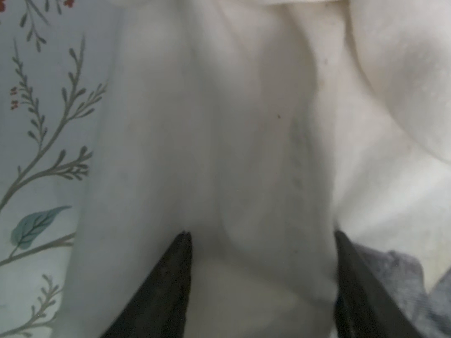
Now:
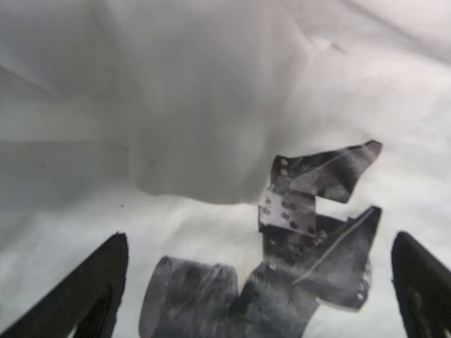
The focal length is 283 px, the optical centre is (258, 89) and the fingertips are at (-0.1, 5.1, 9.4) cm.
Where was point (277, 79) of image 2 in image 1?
out of view
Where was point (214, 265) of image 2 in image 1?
[387, 252]
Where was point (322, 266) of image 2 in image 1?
out of view
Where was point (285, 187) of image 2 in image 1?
out of view
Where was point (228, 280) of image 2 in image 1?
[409, 275]
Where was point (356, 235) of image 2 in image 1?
out of view
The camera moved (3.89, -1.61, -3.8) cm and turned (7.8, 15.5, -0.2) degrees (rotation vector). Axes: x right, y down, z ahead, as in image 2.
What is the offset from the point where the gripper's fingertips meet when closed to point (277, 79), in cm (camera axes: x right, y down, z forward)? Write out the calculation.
In image 1: out of view, so can't triangulate
Depth ≈ 14.2 cm
Right of the camera = (x - centre x) · depth / focal length = (277 - 258) · 14.2 / 283 = 1.0 cm
Down from the camera = (y - centre y) · depth / focal length = (79 - 89) · 14.2 / 283 = -0.5 cm
From the fingertips = (right, down, depth) - fingertips = (1.0, -0.5, 14.2) - (-0.1, 5.1, 9.4) = (1.1, -5.6, 4.8) cm
Between the fingers? no
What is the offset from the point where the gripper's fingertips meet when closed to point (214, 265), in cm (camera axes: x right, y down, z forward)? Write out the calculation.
In image 1: (387, 252)
Lens distortion: small
Corrected for the turn = (387, 252) rotated by (-7.8, -15.5, 0.2) degrees = (309, 291)
Shift in x = 309 - 214 = 95 px
Pixels from centre = 309 - 258 = 51 px
Depth = (focal length · move right - pixels from centre · move ahead) / shift = (283 · 3.89 - 51 · (-3.8)) / 95 = (1100.87 - (-193.8)) / 95 = 1294.67 / 95 = 13.6 cm
Right of the camera ≈ -2.1 cm
Down from the camera ≈ 8.0 cm
From the fingertips = (right, down, depth) - fingertips = (-2.1, 8.0, 13.6) - (-0.1, 5.1, 9.4) = (-2.0, 2.9, 4.2) cm
Between the fingers? no
